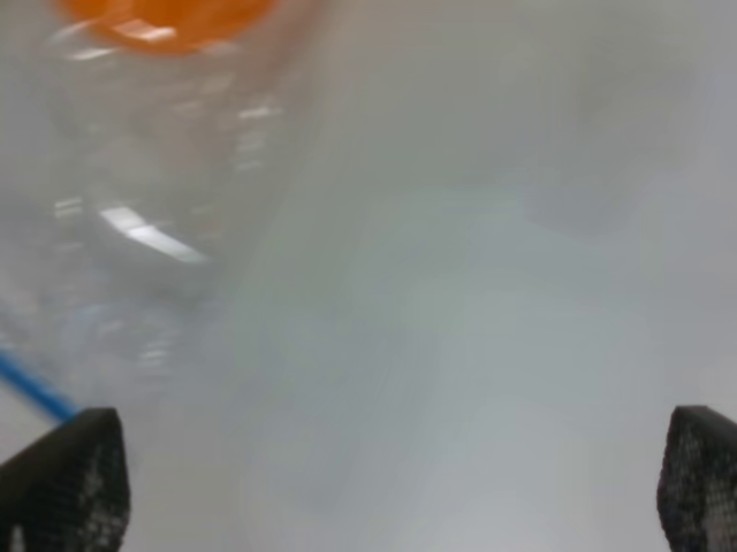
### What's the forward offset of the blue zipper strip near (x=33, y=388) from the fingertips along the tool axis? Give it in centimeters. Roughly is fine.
The blue zipper strip near (x=33, y=388) is 16 cm ahead.

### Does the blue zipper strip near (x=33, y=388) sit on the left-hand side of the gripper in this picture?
yes

